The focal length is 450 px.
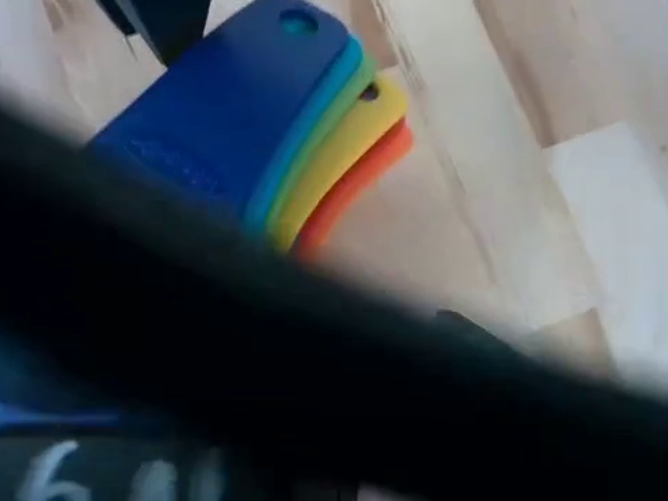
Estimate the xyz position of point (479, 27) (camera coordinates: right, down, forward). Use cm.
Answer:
(6.6, -10.1, 20.0)

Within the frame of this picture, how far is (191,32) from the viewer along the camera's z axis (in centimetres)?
12.5

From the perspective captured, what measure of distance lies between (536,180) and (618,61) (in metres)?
0.073

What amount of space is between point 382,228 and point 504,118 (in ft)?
0.243

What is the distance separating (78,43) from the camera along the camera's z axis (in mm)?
194

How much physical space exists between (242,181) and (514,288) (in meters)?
0.122

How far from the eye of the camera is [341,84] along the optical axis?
0.417 ft

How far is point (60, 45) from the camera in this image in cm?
19.4

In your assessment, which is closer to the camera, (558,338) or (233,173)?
(233,173)

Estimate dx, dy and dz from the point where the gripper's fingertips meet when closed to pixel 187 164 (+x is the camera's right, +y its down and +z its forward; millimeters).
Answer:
(-53, -41, 3)

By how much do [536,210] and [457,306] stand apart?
54 millimetres

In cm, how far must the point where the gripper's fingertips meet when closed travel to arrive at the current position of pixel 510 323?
8.7

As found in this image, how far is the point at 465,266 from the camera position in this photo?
0.181m

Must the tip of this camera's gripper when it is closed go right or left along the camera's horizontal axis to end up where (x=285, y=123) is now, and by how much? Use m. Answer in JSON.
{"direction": "left", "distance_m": 0.030}

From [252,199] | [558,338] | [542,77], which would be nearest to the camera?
[252,199]

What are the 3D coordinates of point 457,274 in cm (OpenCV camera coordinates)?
(5.0, 1.0, 18.0)

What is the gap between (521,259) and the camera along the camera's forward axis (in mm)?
182

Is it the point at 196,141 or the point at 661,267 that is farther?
the point at 661,267

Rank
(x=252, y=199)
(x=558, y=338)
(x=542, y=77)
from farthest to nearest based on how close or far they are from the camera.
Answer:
(x=542, y=77) → (x=558, y=338) → (x=252, y=199)

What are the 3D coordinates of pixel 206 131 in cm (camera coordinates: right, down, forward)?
(-3.1, -3.0, 11.5)

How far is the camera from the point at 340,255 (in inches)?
7.10

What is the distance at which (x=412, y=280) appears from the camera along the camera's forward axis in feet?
0.588

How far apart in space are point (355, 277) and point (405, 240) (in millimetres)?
26

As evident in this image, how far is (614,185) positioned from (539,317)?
0.069m

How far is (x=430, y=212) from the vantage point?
0.605ft

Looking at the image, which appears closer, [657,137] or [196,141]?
[196,141]

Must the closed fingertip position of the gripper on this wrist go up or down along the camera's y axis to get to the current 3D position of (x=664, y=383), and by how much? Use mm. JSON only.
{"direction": "down", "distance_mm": 35}
